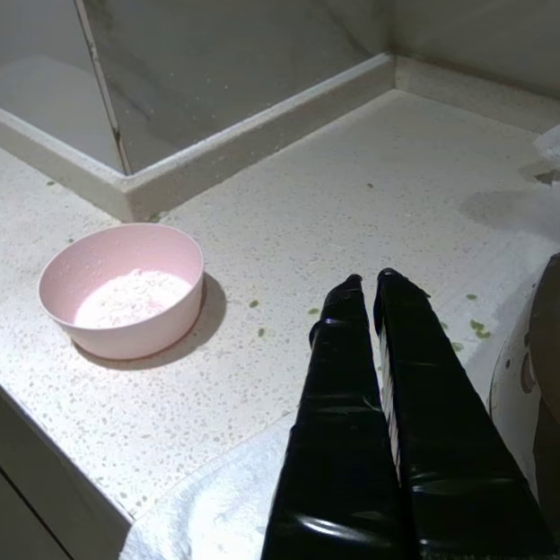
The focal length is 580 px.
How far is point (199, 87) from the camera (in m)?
0.544
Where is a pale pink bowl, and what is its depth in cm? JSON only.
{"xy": [145, 246], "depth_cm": 47.5}
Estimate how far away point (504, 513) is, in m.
0.076
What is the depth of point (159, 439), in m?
0.376
